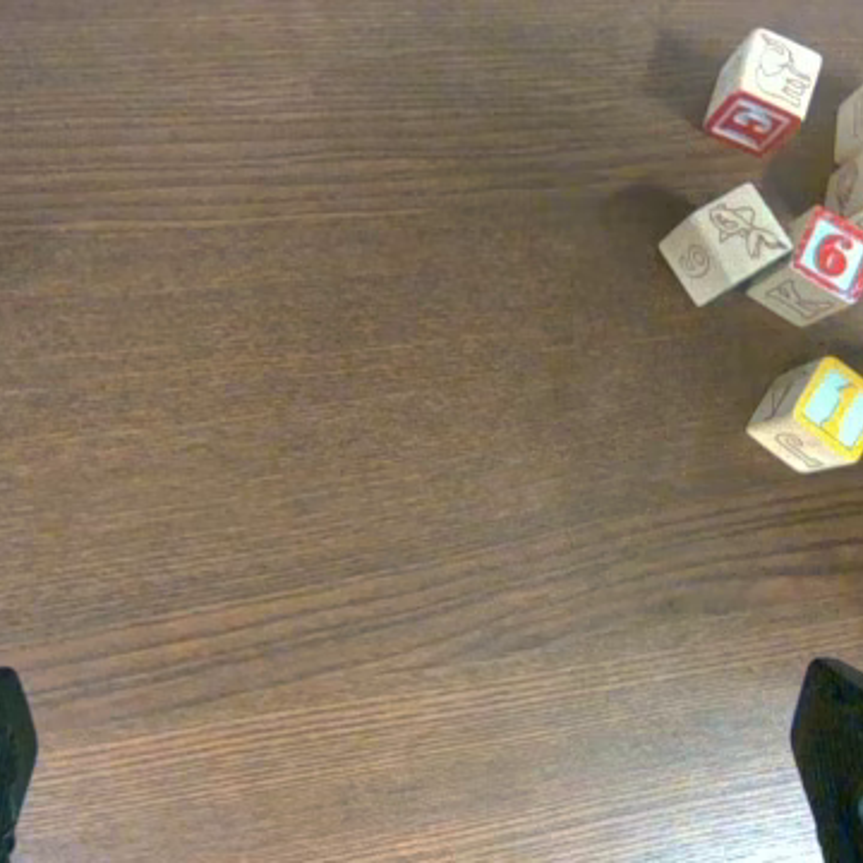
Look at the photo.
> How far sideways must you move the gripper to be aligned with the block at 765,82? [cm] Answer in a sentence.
I need to move sideways to line up with the block at 765,82, and the move is 13.6 cm right.
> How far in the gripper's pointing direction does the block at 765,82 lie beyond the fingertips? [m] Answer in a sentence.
Depth-wise, along the approach, the block at 765,82 lies in front of the fingers by 0.262 m.
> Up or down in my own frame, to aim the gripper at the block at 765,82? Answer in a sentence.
In gripper coordinates, pointing straight at the block at 765,82 requires the gripper to move up.
